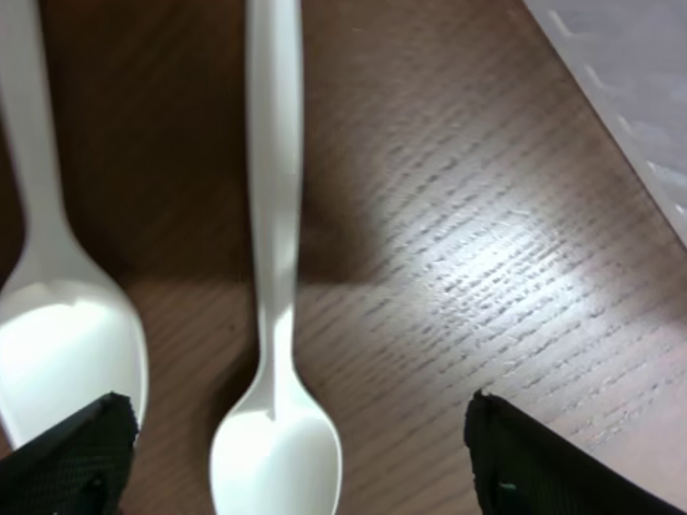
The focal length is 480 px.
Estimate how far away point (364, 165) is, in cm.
11.4
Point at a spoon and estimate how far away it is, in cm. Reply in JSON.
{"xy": [278, 446], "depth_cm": 13.2}
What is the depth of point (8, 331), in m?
0.115
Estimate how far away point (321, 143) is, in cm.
11.1
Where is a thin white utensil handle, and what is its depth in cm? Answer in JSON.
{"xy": [274, 34], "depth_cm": 10.2}
